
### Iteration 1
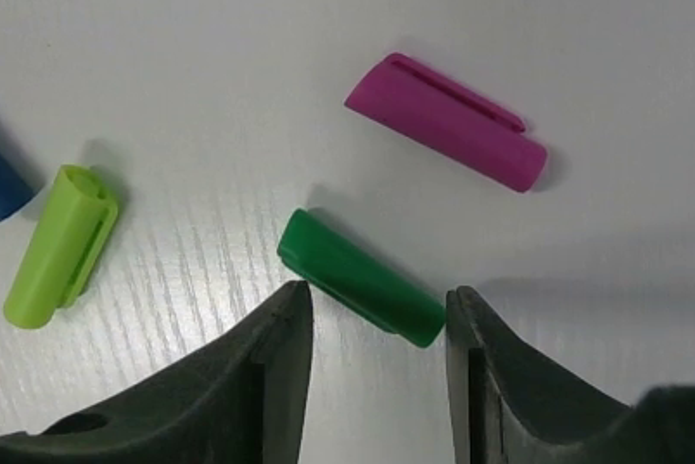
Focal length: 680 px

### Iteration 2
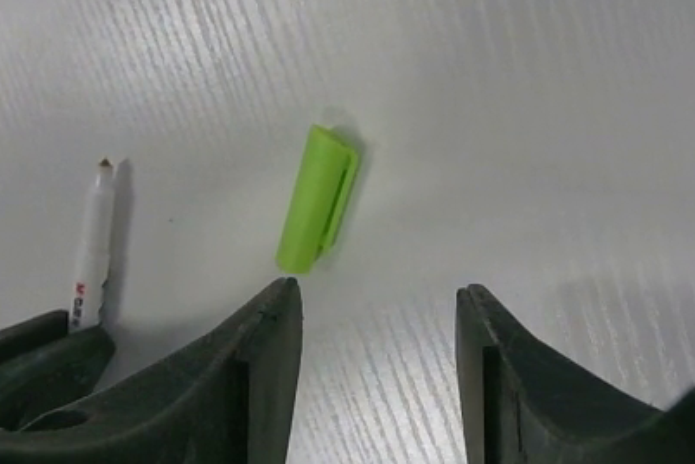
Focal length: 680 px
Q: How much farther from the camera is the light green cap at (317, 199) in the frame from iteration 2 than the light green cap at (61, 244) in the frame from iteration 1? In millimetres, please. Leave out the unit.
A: 34
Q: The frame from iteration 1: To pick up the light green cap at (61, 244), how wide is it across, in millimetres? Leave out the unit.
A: 15
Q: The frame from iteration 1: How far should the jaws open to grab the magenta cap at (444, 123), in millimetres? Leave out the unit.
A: 14
